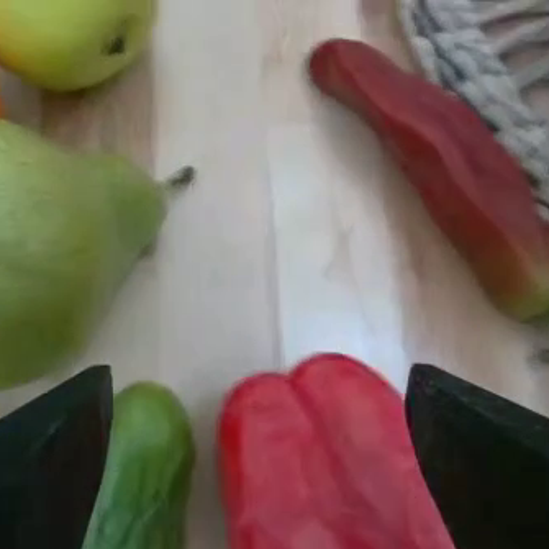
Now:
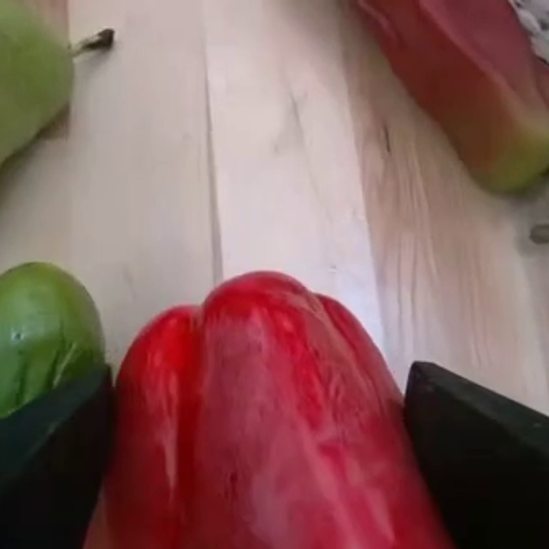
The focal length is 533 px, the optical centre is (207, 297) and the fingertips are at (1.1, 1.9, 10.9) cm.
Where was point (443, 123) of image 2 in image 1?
[467, 256]
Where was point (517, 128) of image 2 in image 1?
[527, 277]
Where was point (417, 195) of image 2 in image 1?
[444, 315]
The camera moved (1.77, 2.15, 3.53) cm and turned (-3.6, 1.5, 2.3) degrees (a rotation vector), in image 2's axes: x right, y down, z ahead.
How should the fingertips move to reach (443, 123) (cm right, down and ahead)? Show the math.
In image 1: (467, 256)
Lens distortion: small
With the camera's turn undone = (467, 256) rotated by (3.6, -1.5, -2.3) degrees = (449, 213)
Disparity in y = 213 − 123 = 90 px
Pixels from centre = 213 − 297 = -84 px
Depth = (focal length × move down − pixels from centre × move ahead) ÷ disparity = (533 × 2.15 − (-84) × 3.53) ÷ 90 = (1145.95 − (-296.52)) ÷ 90 = 1442.47 ÷ 90 = 16.0 cm
Right of the camera = (x − centre x) × depth ÷ focal length = (443 − 207) × 16.0 ÷ 533 = 7.1 cm
Down from the camera = (y − centre y) × depth ÷ focal length = (123 − 297) × 16.0 ÷ 533 = -5.2 cm
From the fingertips = (right, down, depth) − fingertips = (7.1, -5.2, 16.0) − (1.1, 1.9, 10.9) = (6.0, -7.1, 5.1) cm
Between the fingers? no
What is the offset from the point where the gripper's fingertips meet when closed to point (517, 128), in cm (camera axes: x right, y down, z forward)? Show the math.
In image 1: (527, 277)
Lens distortion: small
With the camera's turn undone = (527, 277) rotated by (3.6, -1.5, -2.3) degrees = (508, 231)
Disparity in y = 231 − 128 = 103 px
Pixels from centre = 231 − 297 = -66 px
Depth = (focal length × move down − pixels from centre × move ahead) ÷ disparity = (533 × 2.15 − (-66) × 3.53) ÷ 103 = (1145.95 − (-232.98)) ÷ 103 = 1378.93 ÷ 103 = 13.4 cm
Right of the camera = (x − centre x) × depth ÷ focal length = (517 − 207) × 13.4 ÷ 533 = 7.8 cm
Down from the camera = (y − centre y) × depth ÷ focal length = (128 − 297) × 13.4 ÷ 533 = -4.2 cm
From the fingertips = (right, down, depth) − fingertips = (7.8, -4.2, 13.4) − (1.1, 1.9, 10.9) = (6.7, -6.1, 2.5) cm
Between the fingers? no
